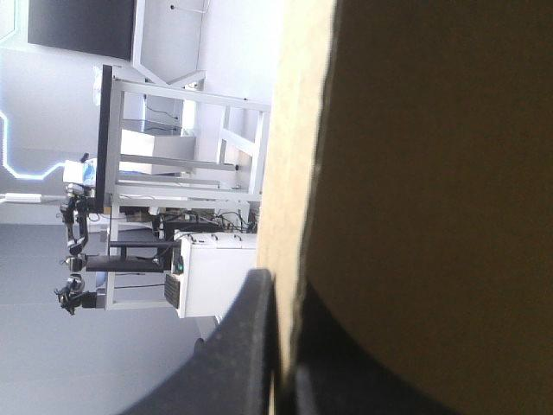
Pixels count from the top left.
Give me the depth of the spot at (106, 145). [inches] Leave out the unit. 82.1
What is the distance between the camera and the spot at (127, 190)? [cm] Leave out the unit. 243.0
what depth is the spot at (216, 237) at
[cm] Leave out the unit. 272.2
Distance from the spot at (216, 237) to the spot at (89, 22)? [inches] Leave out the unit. 112.9
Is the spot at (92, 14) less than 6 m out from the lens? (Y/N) Y
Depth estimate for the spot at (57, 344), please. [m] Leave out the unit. 3.331
